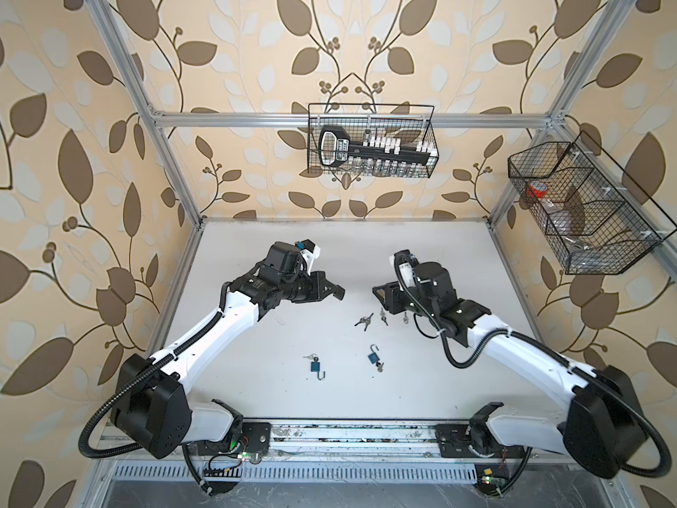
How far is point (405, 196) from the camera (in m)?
1.182
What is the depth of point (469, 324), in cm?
57.1
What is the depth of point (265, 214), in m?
1.228
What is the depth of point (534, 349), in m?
0.496
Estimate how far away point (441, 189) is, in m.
1.144
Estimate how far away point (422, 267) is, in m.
0.660
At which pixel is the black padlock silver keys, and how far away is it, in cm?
(366, 320), 95.6 cm
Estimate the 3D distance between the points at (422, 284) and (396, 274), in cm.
6.3
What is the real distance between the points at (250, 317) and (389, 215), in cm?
84.1
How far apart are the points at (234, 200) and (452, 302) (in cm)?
89.0
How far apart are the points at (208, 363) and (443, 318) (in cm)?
43.5
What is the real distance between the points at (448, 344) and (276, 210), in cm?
85.4
